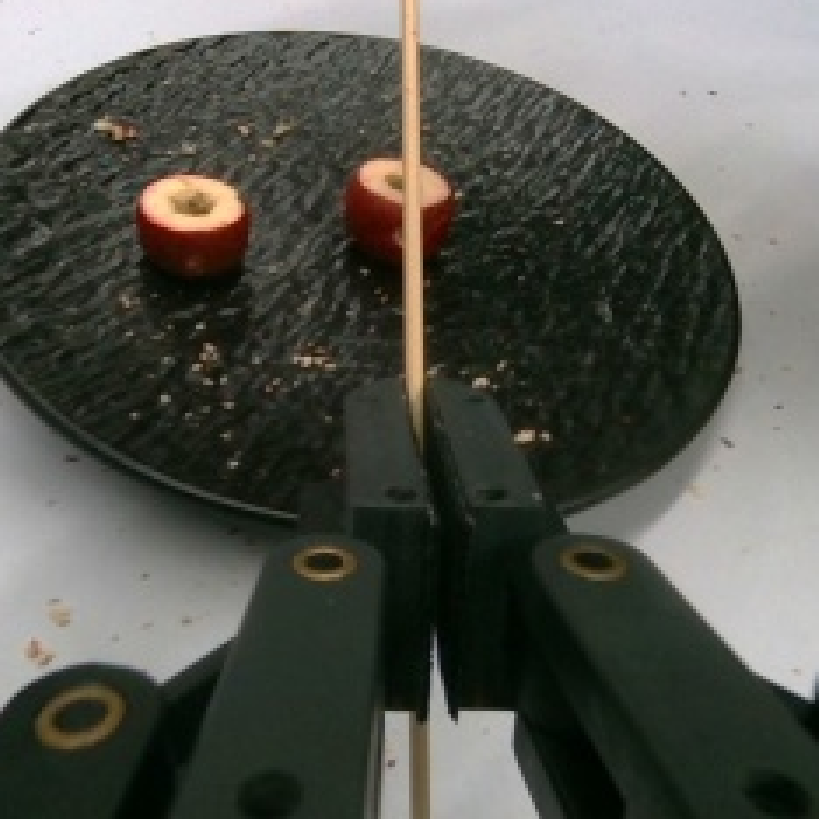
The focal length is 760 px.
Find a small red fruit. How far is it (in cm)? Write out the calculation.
Pixel: (194, 215)
Edge pixels: (138, 227), (250, 227)
Size in pixels = 250 - 138 = 112 px
Actual size ~ 2.8 cm
Depth = focal length * actual size / size in pixels = 760 * 2.8 / 112 = 19.0 cm
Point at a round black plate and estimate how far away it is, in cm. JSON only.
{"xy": [190, 376], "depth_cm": 17.6}
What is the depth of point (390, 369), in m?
0.190
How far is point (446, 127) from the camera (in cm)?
26.2
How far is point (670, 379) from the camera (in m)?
0.184
